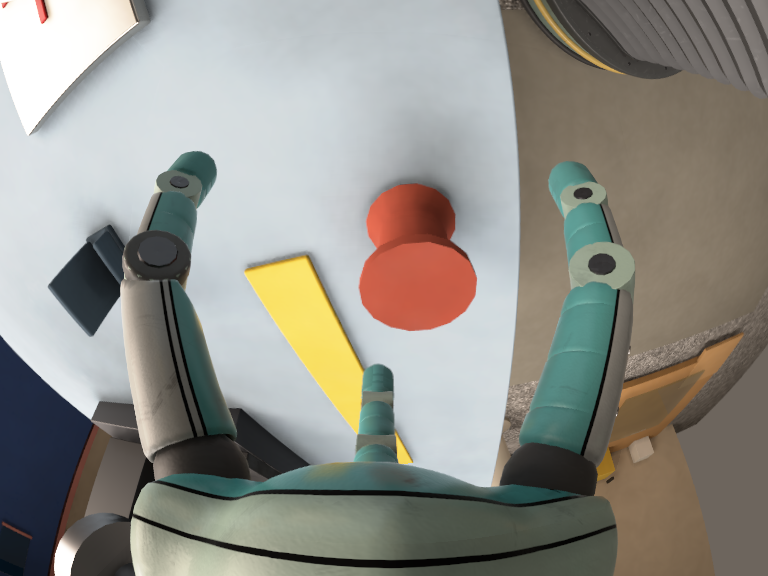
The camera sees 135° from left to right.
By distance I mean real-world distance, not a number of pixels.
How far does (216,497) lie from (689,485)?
4.745 meters

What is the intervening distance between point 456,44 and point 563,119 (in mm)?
939

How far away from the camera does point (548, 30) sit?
0.560 metres

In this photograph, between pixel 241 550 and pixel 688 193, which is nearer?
pixel 241 550

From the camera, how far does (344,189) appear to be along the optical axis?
175 mm

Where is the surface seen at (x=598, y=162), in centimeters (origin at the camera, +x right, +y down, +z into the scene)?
(72.1, -42.2, 87.7)

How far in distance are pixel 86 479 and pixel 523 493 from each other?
12.550 ft

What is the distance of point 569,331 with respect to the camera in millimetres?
61

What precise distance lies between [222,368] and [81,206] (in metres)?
0.205

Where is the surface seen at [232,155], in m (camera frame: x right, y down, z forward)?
(-0.085, -0.074, 0.159)

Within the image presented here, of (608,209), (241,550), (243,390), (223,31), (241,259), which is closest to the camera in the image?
(241,550)

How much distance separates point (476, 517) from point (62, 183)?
0.306m

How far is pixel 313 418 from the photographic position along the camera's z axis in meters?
0.361

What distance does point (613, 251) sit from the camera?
0.067m

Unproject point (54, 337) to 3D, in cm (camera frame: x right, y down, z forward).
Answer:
(-47.1, 7.1, 29.2)

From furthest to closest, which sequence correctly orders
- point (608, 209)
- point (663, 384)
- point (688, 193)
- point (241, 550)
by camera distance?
point (663, 384) → point (688, 193) → point (608, 209) → point (241, 550)

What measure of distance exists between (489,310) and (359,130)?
15.8cm

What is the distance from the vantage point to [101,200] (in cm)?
16.9

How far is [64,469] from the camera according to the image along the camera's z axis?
1.507m

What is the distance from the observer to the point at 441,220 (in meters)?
0.170

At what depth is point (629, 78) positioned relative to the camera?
66.7cm
